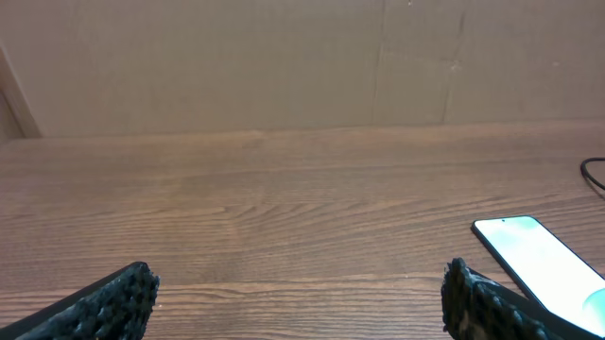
I want to know the distance between the gripper fingertips and the phone. Answer: 0.310 m
